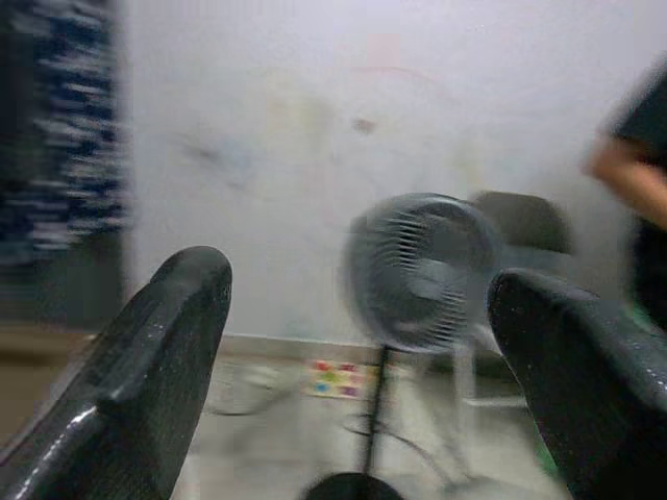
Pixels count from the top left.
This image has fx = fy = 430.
Which of the point at (627, 266) and the grey pedestal fan seen at (416, 271) is at the front, depth-wise? the grey pedestal fan seen at (416, 271)
please estimate depth for the point at (459, 286) 65.6 cm
How far does the point at (611, 163) sit from the grey pedestal fan seen at (416, 271)? 52.4 cm
Can you tell if the point at (426, 220) is closer to the camera than the point at (611, 163)? yes
Work out how far the point at (372, 302) is from the camera's viewpoint. 64.8 cm
